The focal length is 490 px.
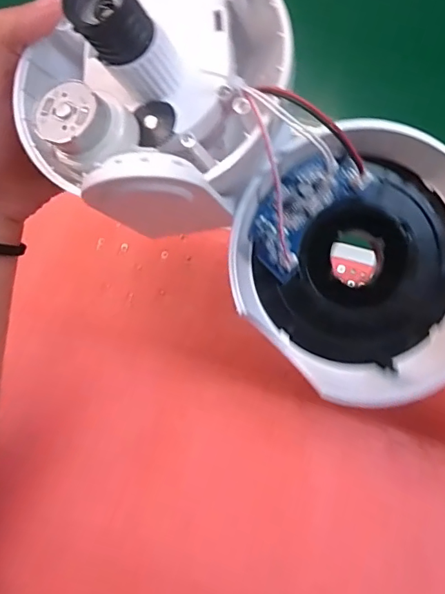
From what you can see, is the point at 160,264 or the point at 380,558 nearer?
the point at 380,558

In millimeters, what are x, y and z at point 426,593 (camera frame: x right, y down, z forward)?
(125, 175, 316)

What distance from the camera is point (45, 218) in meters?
0.396

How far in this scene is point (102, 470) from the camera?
353 mm

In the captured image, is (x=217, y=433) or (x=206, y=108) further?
(x=217, y=433)

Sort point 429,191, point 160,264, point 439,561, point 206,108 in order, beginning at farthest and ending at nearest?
1. point 160,264
2. point 439,561
3. point 429,191
4. point 206,108

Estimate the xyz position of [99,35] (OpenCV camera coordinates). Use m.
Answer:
(-0.042, -0.090, 0.160)

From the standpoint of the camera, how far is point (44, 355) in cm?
37.1

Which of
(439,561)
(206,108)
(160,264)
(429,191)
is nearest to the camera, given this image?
(206,108)

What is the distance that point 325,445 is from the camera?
34.6 centimetres

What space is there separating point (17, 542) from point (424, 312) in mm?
273

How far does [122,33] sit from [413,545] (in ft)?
1.088

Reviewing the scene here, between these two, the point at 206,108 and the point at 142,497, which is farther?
the point at 142,497

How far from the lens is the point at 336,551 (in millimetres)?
333

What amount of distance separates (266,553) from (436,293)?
209 mm

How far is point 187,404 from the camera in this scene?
0.364 metres

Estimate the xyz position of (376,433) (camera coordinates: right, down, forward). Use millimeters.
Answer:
(106, 90, 340)

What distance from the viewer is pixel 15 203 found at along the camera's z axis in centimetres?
25.3

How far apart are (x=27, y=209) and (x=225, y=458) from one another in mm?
208

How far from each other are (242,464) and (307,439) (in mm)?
47

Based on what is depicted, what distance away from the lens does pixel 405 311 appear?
22.7 centimetres

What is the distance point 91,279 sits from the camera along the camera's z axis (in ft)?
1.287

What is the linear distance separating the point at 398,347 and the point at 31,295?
270 millimetres
